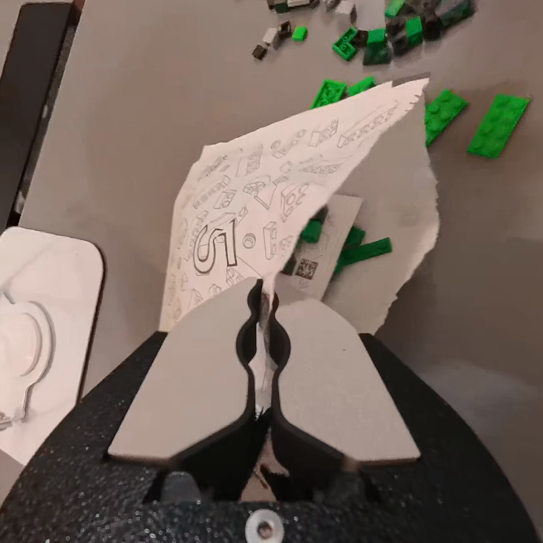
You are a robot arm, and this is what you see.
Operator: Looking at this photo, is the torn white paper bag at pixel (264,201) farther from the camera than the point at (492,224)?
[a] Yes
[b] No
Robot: [b] No
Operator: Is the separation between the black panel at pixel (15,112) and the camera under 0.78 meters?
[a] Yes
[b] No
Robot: [a] Yes
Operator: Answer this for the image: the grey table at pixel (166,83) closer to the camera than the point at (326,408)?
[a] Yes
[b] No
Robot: [b] No
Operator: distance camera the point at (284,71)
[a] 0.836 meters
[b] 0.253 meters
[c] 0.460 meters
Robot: [b] 0.253 meters
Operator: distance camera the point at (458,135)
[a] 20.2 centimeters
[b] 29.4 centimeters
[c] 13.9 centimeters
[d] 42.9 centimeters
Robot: [a] 20.2 centimeters
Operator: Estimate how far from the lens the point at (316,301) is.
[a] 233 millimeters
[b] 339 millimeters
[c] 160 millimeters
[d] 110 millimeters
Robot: [d] 110 millimeters
